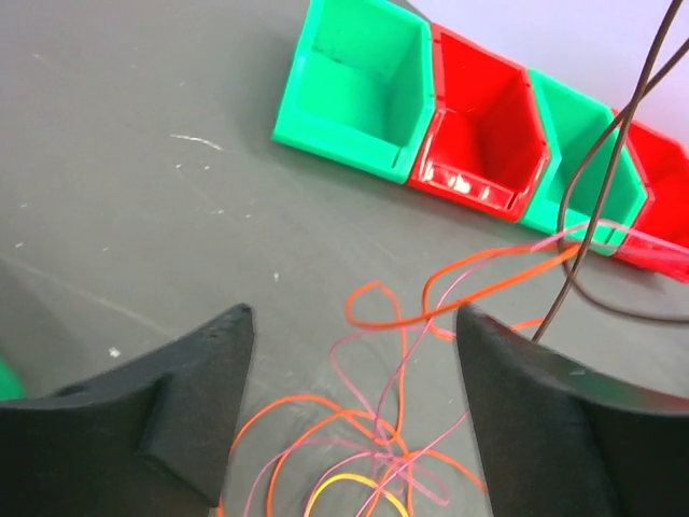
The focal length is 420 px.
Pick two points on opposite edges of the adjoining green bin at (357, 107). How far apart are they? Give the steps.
Actual size ≈ 12.0 cm
Opposite edges: (294, 59), (434, 105)
Apparent size = √((434 − 294)² + (105 − 59)²) = 147 px
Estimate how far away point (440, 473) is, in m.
0.283
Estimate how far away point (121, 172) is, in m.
0.302
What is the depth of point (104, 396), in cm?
6.7
